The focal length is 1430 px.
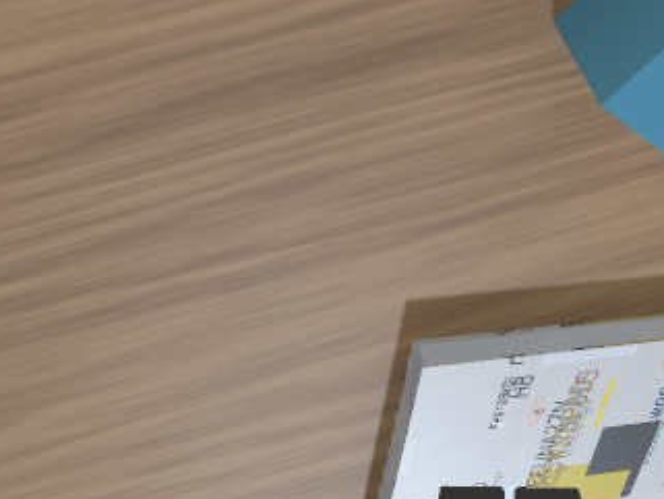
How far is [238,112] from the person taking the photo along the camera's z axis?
415mm

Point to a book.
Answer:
(636, 439)

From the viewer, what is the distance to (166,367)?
0.486 meters

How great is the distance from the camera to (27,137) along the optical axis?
0.404m

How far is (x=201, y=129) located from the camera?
41.7cm

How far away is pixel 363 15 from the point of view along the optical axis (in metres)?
0.401
